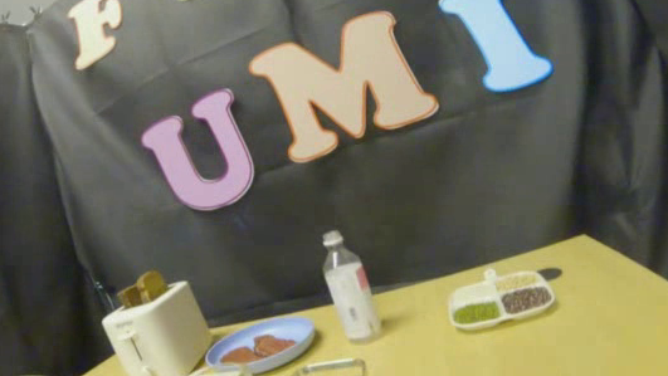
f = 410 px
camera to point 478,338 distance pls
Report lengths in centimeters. 48.3 cm.
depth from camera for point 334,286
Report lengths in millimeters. 601 mm.
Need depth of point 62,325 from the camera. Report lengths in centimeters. 90.8 cm.
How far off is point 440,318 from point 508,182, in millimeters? 394 mm.
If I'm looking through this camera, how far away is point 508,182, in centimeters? 82.2 cm.
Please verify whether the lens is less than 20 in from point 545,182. No.
